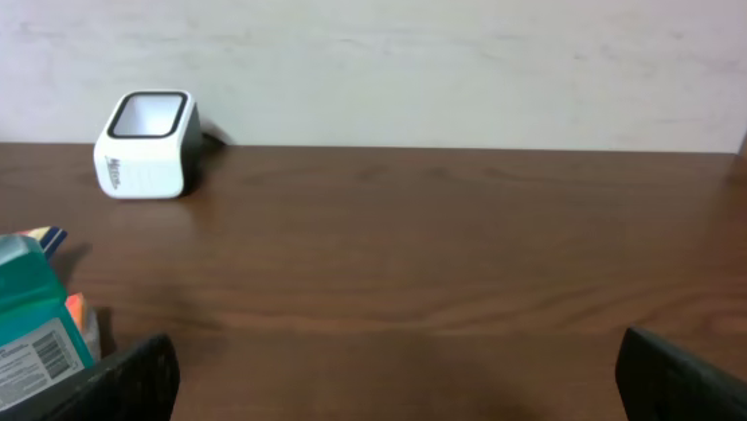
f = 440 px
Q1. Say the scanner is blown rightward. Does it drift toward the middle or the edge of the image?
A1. the middle

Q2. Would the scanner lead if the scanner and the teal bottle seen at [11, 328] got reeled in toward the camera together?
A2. no

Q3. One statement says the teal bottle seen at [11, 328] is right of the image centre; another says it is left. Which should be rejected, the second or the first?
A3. the first

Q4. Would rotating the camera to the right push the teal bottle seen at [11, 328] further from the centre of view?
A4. yes

